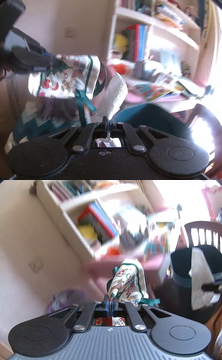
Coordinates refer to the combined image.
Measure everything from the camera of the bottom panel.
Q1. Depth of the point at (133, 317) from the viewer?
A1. 73 mm

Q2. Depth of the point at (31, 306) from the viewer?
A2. 536 mm

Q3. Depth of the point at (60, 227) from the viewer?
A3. 610 mm

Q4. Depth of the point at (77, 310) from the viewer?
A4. 87 mm

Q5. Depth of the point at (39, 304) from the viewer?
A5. 572 mm

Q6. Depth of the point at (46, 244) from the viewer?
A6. 606 mm

